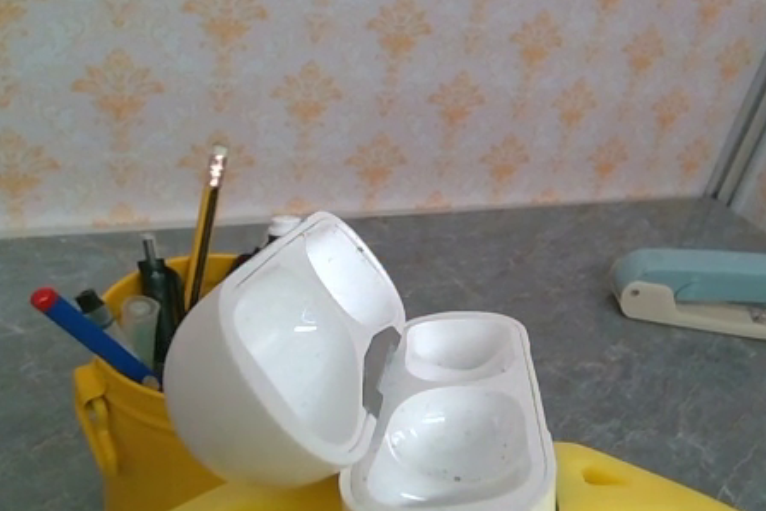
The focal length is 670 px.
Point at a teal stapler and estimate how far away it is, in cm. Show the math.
Pixel: (707, 289)
Endpoints: (699, 328), (711, 250)
Size in the image = √((711 - 699)² + (328 - 250)²) = 79 px
Real size ≈ 6.5 cm
Distance from the camera = focal length · real size / size in the image = 670 · 6.5 / 79 = 55.1 cm
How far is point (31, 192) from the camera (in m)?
0.495
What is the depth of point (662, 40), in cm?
71.0
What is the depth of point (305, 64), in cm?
54.3
